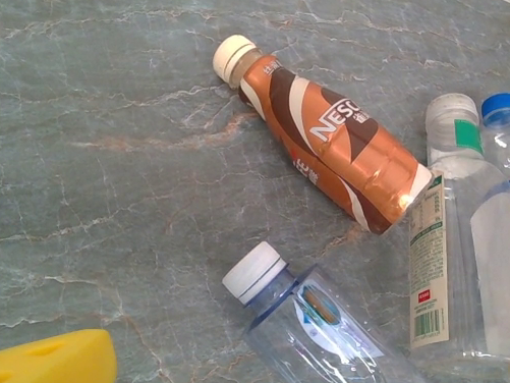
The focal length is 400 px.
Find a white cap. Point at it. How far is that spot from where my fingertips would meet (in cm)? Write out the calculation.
Where the fingertips would meet: pixel (312, 349), depth ≈ 9.4 cm
White cap: pixel (262, 264), depth ≈ 20.3 cm
Forward = object depth - fingertip depth = 20.3 - 9.4 = 10.9 cm
Right of the fingertips ≈ -2.4 cm
Down from the fingertips ≈ -0.3 cm
Distance = √(forward² + right² + down²) = √(10.9² + (-2.4)² + (-0.3)²) = 11.2 cm
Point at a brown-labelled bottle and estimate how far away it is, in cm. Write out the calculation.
Pixel: (334, 142)
Edges: (221, 44), (407, 207)
Size in pixels = √((407 - 221)² + (207 - 44)²) = 247 px
True size ≈ 16.1 cm
Depth = focal length × true size / size in pixels = 400 × 16.1 / 247 = 26.1 cm
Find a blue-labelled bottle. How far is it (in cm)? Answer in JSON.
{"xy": [354, 381], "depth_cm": 19.2}
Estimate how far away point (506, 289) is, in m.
0.23
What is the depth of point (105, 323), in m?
0.20
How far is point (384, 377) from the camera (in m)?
0.20
